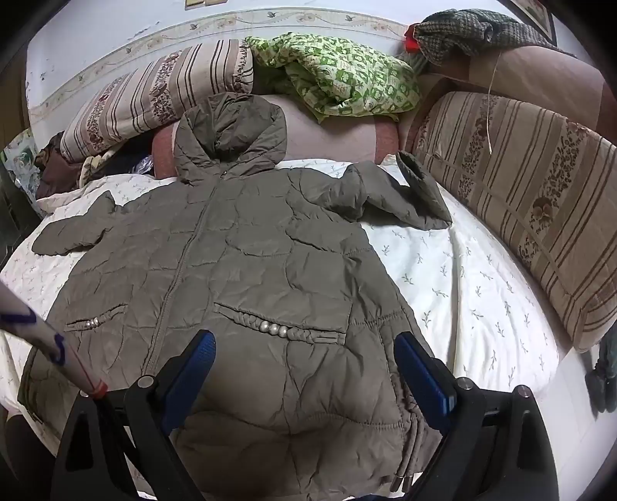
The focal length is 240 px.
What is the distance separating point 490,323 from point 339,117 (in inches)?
25.48

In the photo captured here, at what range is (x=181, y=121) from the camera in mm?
454

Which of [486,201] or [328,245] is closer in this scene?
[328,245]

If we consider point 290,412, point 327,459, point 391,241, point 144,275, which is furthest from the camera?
point 391,241

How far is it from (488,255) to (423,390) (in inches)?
16.13

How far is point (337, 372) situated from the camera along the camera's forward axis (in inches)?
7.44

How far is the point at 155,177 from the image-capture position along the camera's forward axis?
62.8 cm

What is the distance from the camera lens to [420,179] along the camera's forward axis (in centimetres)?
35.7

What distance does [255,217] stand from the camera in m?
0.382

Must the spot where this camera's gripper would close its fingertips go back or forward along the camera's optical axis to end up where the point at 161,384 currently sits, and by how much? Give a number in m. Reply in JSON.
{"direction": "back", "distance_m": 0.063}

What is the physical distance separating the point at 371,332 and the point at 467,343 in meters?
0.128

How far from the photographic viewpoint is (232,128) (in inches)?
19.84

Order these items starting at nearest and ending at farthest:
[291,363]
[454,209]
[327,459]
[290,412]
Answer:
[327,459] → [290,412] → [291,363] → [454,209]

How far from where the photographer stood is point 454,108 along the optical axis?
469 millimetres

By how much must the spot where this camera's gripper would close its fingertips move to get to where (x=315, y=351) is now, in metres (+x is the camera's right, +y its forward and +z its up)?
(0.009, 0.076, -0.041)

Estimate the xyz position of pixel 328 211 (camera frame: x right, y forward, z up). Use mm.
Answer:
(40, 378, 89)

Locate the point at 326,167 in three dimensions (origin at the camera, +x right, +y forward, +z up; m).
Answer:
(0.060, 0.599, 0.264)

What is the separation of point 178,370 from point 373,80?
72.9 centimetres

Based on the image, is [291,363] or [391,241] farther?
[391,241]

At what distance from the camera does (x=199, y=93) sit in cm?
49.5

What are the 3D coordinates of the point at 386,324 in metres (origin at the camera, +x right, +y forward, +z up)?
(0.078, 0.212, -0.056)

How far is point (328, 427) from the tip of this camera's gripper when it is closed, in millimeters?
99

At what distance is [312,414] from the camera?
167 millimetres

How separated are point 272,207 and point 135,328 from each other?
11.59 inches

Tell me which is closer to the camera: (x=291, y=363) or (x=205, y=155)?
(x=291, y=363)

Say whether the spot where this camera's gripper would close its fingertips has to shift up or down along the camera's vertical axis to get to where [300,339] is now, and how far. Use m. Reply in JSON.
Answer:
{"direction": "down", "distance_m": 0.032}
